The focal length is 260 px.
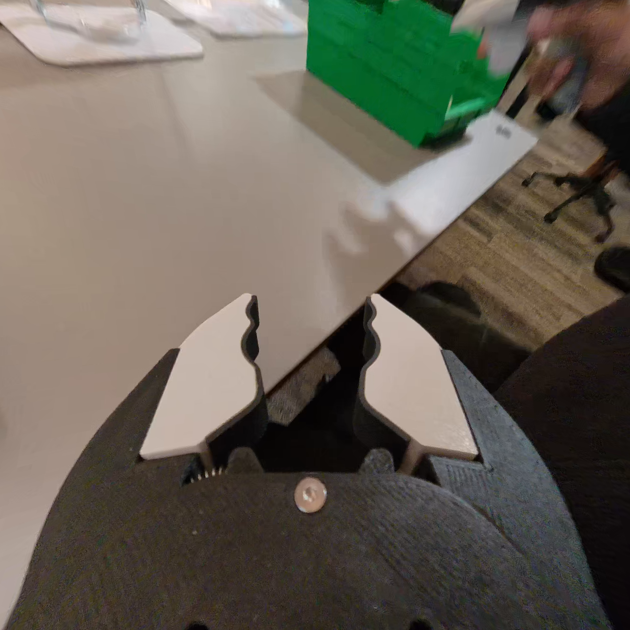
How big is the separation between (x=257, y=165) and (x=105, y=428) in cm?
31.8

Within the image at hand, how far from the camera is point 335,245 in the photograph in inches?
10.66

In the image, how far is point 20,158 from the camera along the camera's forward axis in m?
0.241

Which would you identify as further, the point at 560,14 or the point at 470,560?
the point at 560,14

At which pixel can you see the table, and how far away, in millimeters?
(136,204), 243 millimeters

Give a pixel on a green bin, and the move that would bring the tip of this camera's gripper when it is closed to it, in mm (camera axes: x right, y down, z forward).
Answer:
(385, 68), offset (104, -349, 239)

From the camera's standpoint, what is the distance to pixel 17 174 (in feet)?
0.758

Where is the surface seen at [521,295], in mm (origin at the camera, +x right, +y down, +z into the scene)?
(1089, -101, 1396)

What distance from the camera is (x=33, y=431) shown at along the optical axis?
0.146 metres

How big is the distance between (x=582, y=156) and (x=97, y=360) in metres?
4.051

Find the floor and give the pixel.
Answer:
(511, 245)

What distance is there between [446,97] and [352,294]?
32.3 cm

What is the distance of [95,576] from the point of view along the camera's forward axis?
41mm

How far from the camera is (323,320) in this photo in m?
0.222

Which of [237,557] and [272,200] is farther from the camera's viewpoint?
[272,200]

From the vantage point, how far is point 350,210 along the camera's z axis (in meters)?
0.305

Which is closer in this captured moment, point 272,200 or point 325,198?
point 272,200

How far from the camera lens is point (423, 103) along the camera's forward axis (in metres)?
0.375

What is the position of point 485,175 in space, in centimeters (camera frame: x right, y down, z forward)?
(27.1, -22.2, 42.1)

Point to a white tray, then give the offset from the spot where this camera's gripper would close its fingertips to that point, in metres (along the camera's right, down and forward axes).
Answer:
[102,47], offset (-0.289, -0.357, 0.217)

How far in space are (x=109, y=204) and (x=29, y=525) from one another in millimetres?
232
